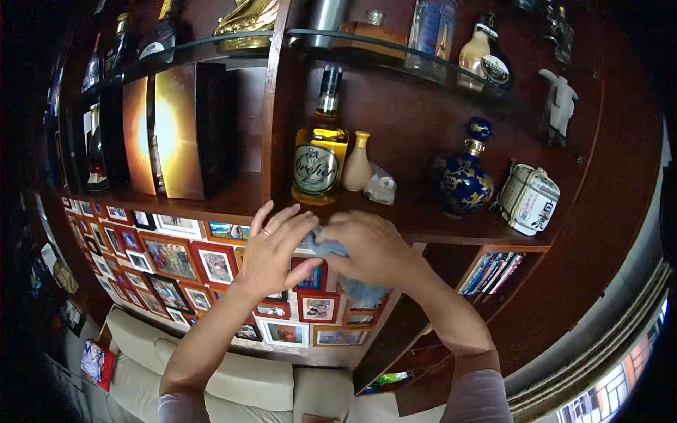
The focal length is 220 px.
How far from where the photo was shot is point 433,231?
0.47 metres

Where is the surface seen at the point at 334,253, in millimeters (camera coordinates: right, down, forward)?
(-17, 48, 278)

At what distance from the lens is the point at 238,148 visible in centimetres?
44.7

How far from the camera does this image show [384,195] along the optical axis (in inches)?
17.56

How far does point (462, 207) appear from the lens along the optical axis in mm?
432

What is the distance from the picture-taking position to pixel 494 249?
1.416 feet

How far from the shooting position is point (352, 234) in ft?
0.84

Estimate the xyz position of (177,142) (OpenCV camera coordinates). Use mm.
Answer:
(-310, -134, 285)

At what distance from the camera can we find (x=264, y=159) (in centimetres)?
28.7

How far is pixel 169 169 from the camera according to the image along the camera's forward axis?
306 mm

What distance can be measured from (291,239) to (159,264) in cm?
80.5

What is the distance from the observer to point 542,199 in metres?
0.40

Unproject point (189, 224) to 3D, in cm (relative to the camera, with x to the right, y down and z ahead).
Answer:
(-49.3, 2.6, 53.9)

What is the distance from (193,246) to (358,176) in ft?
1.94

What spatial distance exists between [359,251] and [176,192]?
0.38m
